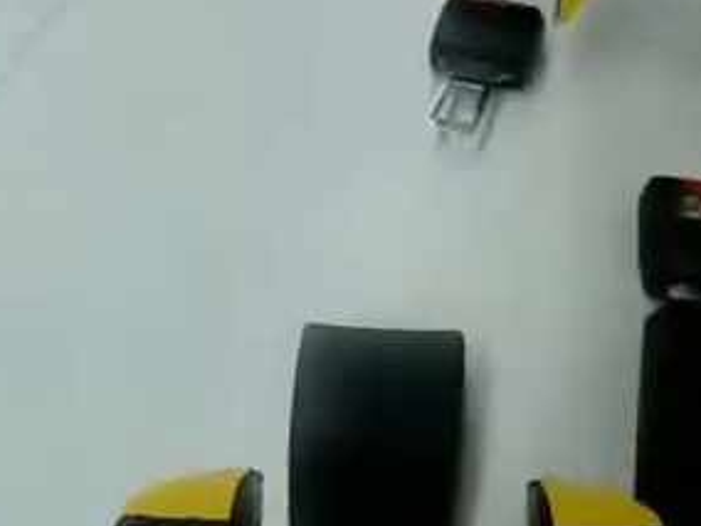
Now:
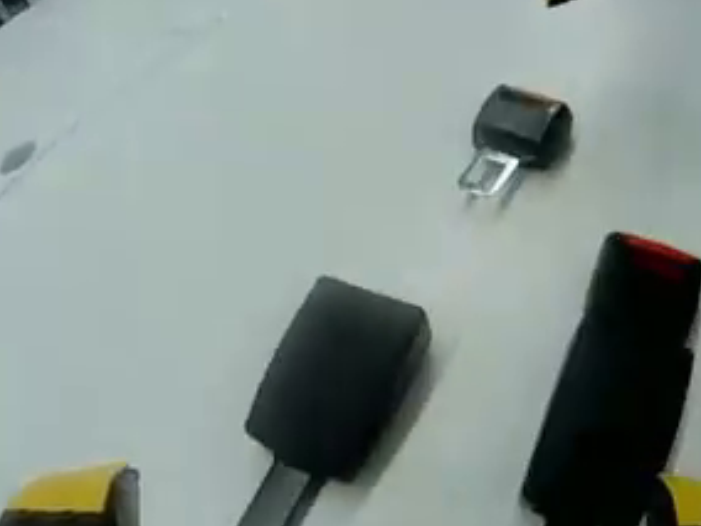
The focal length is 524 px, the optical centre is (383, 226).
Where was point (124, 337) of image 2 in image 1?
[74, 435]
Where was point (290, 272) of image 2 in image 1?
[256, 300]
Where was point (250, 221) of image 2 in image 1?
[182, 237]
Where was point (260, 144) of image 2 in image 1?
[167, 127]
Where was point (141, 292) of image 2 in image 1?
[75, 368]
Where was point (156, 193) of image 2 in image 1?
[55, 224]
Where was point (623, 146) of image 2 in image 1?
[609, 53]
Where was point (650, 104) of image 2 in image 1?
out of view
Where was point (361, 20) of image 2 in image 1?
out of view
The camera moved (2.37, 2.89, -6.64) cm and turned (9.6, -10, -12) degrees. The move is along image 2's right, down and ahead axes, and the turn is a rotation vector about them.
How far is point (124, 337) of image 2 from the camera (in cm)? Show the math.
In image 1: (74, 435)
Lens distortion: too large to triangulate
Depth by eye ≈ 23.7 cm
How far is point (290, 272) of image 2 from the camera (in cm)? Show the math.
In image 1: (256, 300)
Lens distortion: small
With the camera's turn undone = (256, 300) rotated by (-9.6, 10, 12) degrees = (325, 369)
Parallax in y = 369 − 272 = 97 px
Pixels from centre = 369 − 226 = 143 px
Depth = (focal length × move down − pixels from centre × move ahead) / parallax = (524 × 2.89 − 143 × (-6.64)) / 97 = (1514.36 − (-949.52)) / 97 = 2463.88 / 97 = 25.4 cm
